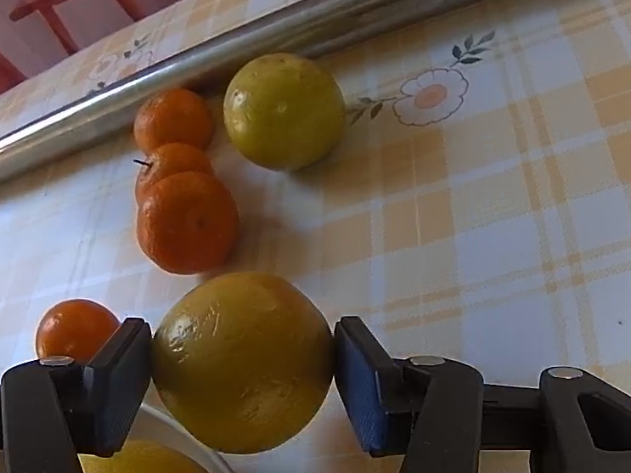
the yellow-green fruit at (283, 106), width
Around 0.047 m, I'd say.
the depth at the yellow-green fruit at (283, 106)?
0.237 m.
